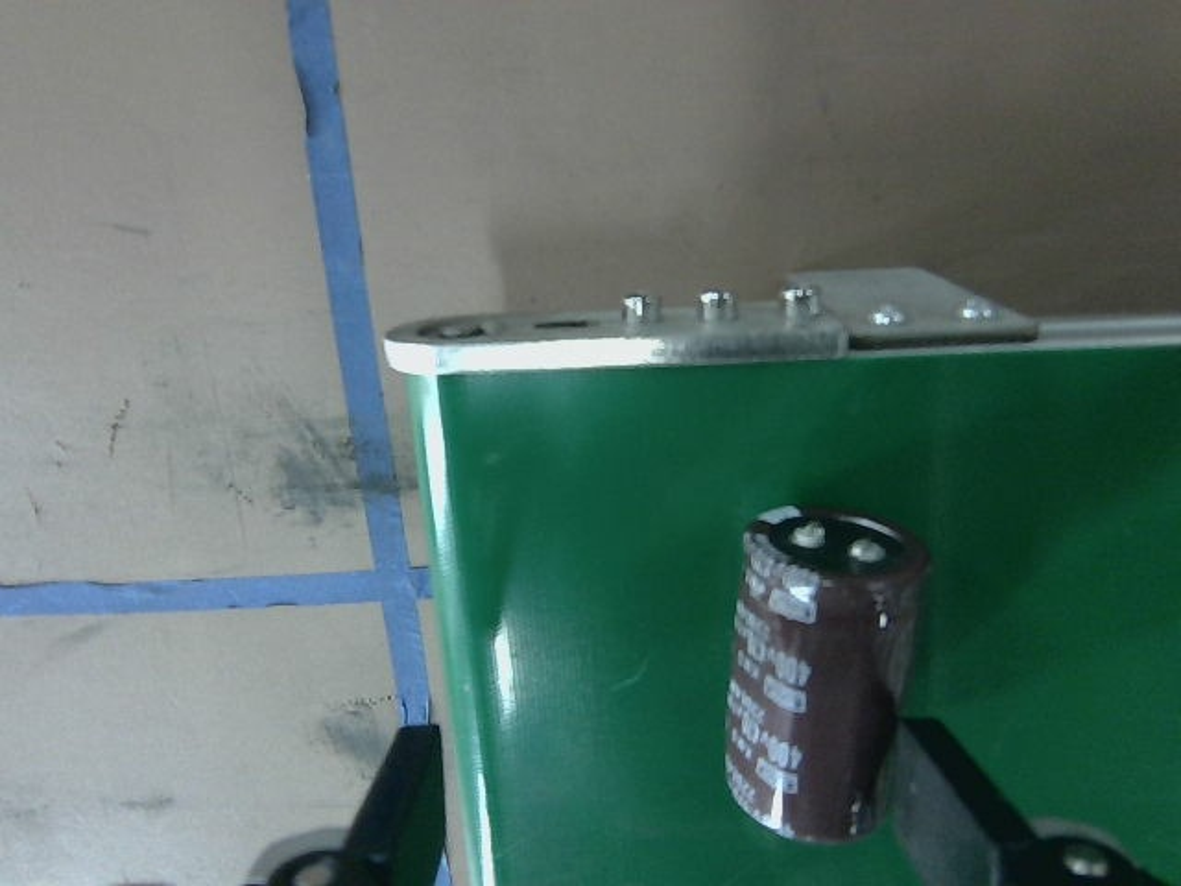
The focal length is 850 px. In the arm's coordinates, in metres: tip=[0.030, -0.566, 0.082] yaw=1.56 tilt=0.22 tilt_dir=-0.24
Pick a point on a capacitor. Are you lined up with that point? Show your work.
Capacitor: pixel (825, 610)
Spot straight below the gripper: (660, 709)
Error right in the image ≈ 0.026 m
Error up in the image ≈ 0.036 m
Image right, in the arm's axes = (cos(yaw), sin(yaw)) = (cos(1.56), sin(1.56)) = (0.011, 1.000)
Image up, in the arm's axes = (-sin(yaw), cos(yaw)) = (-1.000, 0.011)
Move = error right · image right + error up · image up = 0.026 · (0.011, 1.000) + 0.036 · (-1.000, 0.011) = (-0.036, 0.026) m
New position = tip + move = (0.030, -0.566) + (-0.036, 0.026) = (-0.006, -0.540) m
Distance to move = √((-0.036)² + 0.026²) = 0.044 m
Lined up (within 0.02 m)? 0.044 ≥ 0.02, so no
